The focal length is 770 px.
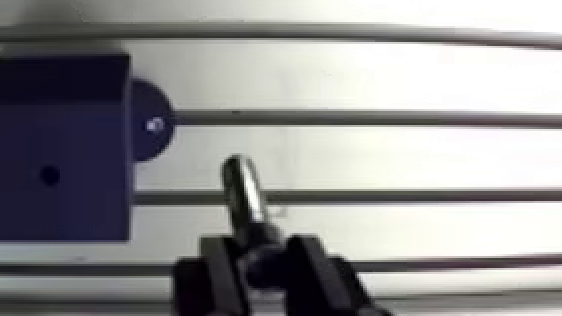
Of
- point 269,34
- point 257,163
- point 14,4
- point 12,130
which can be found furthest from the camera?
point 257,163

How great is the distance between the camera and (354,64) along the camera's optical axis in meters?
0.417

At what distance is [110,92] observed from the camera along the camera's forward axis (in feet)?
1.135

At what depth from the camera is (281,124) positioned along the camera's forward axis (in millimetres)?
428

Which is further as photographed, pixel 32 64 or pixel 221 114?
pixel 221 114

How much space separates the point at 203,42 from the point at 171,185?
3.42 inches

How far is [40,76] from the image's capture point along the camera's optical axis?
1.187 ft

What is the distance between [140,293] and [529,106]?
266 millimetres

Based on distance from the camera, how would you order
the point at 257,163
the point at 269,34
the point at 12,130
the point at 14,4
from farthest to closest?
the point at 257,163 → the point at 269,34 → the point at 14,4 → the point at 12,130

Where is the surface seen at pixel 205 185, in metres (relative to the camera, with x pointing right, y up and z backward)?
(-0.043, -0.016, -0.436)

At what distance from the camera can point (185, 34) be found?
40.1 centimetres

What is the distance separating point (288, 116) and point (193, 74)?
2.36 inches

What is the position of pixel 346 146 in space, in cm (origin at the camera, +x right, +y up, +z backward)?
(3.8, 0.7, -43.7)

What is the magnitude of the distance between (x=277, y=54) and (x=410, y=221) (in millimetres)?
137

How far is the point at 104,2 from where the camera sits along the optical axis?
0.383 metres

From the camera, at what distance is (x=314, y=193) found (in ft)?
1.487

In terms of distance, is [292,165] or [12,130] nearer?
[12,130]

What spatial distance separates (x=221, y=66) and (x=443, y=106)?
0.429 feet

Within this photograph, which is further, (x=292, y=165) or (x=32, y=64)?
(x=292, y=165)

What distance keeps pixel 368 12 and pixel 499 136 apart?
11.4 cm

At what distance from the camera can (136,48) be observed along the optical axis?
0.397 m

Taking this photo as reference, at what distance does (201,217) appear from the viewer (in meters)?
0.447

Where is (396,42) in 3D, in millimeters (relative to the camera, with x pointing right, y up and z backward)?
(64, 63, -415)
